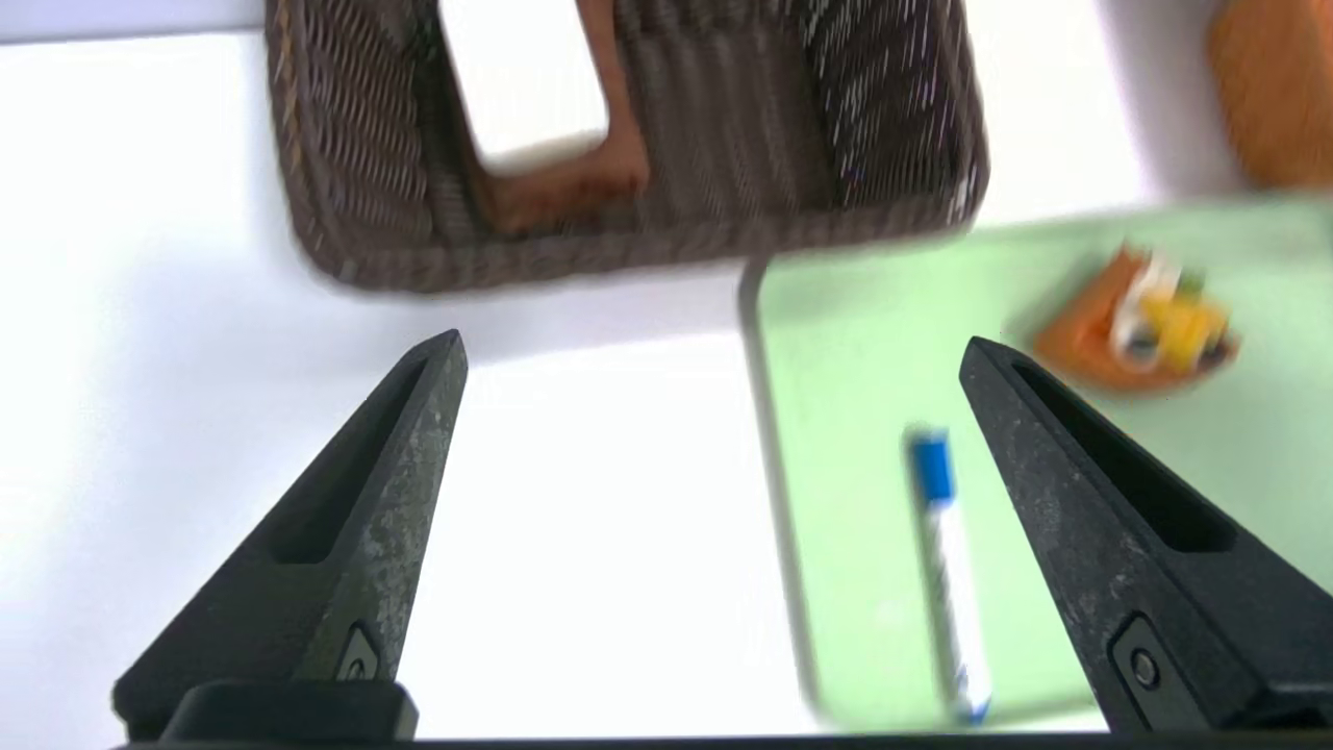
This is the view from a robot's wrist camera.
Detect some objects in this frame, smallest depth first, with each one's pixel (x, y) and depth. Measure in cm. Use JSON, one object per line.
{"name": "blue and white marker", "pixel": [972, 681], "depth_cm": 33.7}
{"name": "brown snack packet", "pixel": [1076, 344], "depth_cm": 35.5}
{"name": "green tray", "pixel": [859, 350], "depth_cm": 38.0}
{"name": "dark brown wicker basket", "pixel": [769, 126], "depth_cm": 39.3}

